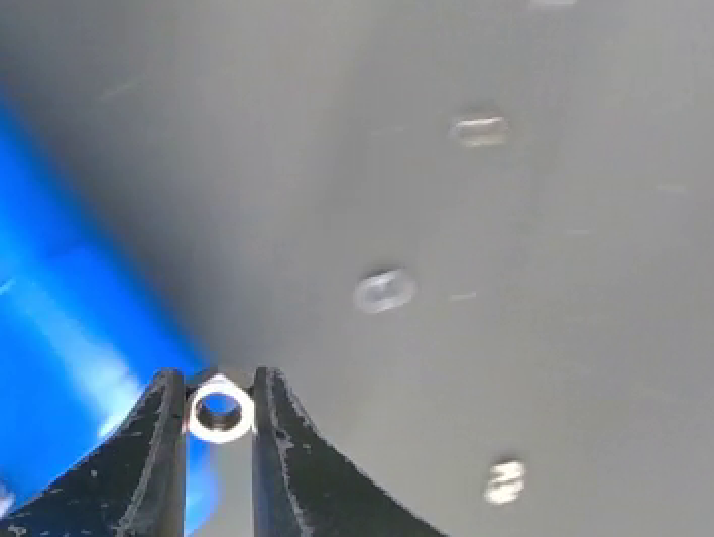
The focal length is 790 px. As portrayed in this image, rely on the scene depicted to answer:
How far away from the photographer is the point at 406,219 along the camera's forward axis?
0.962 feet

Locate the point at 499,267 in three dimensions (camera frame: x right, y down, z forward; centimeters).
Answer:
(5.0, 0.0, 29.7)

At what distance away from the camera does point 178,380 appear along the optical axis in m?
0.13

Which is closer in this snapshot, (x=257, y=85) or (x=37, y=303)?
(x=37, y=303)

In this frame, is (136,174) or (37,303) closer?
(37,303)

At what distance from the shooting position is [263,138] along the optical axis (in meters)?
0.29

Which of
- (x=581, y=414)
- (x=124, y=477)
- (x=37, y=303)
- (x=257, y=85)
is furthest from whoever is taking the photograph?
(x=581, y=414)

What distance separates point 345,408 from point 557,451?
0.264ft

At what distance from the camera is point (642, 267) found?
0.30m

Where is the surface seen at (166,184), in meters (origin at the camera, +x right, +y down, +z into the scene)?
(-0.071, -0.031, 0.289)

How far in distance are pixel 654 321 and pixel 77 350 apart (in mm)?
203

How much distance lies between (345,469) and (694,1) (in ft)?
0.81

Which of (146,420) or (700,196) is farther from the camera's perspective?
(700,196)

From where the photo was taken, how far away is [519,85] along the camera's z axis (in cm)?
28.7

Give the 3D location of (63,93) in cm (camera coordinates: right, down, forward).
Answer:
(-10.9, -6.5, 28.2)

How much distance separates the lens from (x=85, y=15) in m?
0.28

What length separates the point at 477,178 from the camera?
291mm

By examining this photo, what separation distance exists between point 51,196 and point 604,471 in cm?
22.8

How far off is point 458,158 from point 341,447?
4.61 inches

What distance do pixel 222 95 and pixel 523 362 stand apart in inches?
5.81

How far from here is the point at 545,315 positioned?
0.30 metres

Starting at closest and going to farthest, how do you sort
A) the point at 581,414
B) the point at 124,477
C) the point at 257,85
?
the point at 124,477 → the point at 257,85 → the point at 581,414

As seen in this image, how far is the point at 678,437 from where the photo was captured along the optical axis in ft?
1.01
